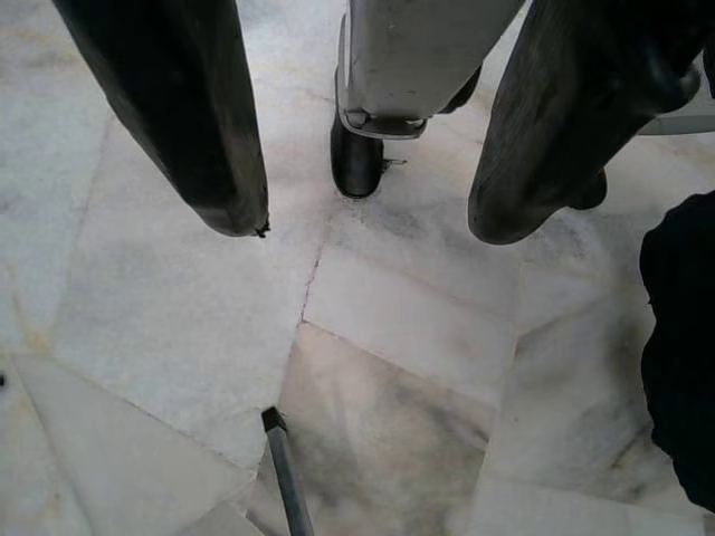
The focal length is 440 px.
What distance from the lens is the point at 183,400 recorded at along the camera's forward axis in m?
0.60

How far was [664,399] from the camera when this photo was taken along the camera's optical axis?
0.54 m

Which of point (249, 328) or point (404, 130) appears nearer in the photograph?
point (404, 130)

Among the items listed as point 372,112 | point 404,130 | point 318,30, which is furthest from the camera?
point 318,30

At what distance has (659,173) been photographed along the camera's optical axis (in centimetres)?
62.5

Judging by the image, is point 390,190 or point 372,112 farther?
point 390,190

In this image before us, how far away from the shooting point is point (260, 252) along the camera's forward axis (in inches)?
23.78

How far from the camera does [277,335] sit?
60.7 cm

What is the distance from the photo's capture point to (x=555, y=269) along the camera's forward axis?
0.62 metres

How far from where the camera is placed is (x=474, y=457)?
0.63 m

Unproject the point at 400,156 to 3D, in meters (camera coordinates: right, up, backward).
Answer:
(0.060, 0.160, -0.607)

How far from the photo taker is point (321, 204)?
1.984ft

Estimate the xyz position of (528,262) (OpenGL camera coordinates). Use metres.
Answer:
(0.242, 0.016, -0.623)

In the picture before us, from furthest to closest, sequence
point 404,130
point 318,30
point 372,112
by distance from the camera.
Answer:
point 318,30, point 404,130, point 372,112

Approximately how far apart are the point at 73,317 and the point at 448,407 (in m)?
0.53

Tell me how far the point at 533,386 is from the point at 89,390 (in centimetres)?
61.4

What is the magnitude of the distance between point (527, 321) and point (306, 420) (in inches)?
13.34

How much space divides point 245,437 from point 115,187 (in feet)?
1.25

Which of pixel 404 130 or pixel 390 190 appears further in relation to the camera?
pixel 390 190

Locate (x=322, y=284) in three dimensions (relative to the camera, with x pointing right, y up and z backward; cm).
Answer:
(-4.7, -1.4, -60.8)

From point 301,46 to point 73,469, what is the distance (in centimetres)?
65.0

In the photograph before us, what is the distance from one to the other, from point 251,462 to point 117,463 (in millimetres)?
182

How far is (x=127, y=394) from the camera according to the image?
60.0cm
